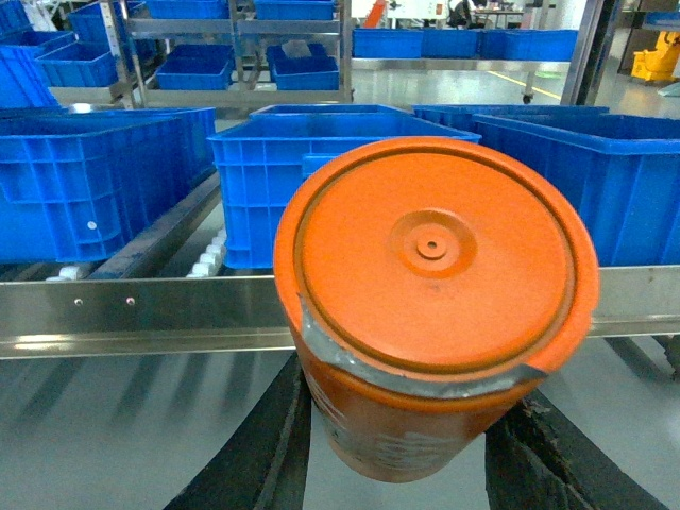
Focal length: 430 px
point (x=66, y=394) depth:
0.769 meters
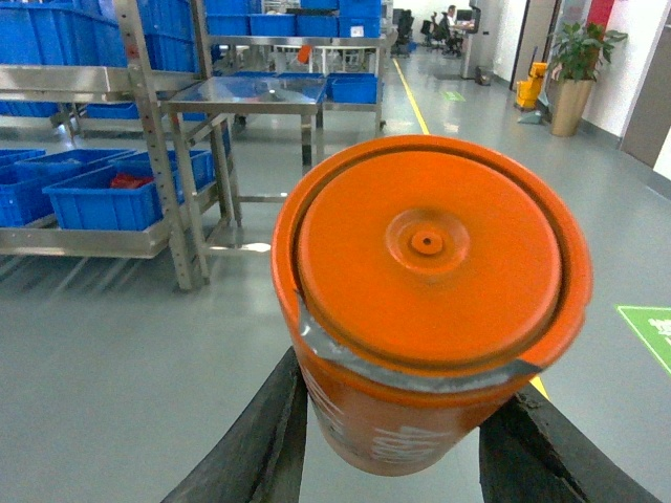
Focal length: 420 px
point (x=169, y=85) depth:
1.557 meters
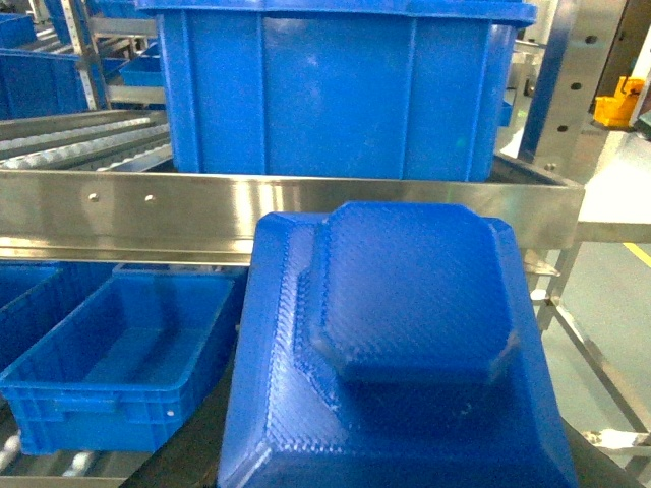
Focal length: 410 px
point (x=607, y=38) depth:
0.440 meters
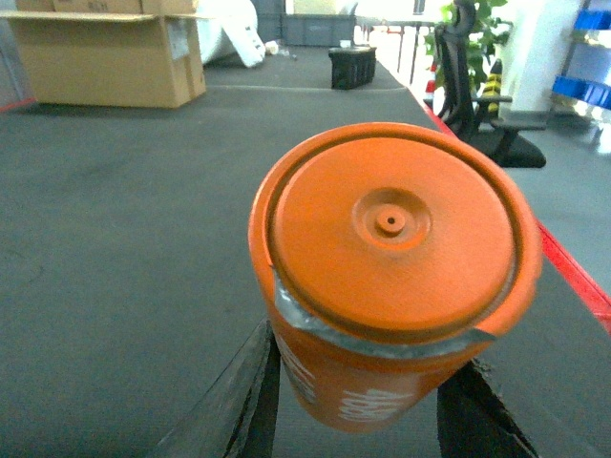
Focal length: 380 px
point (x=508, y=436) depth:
0.067 meters
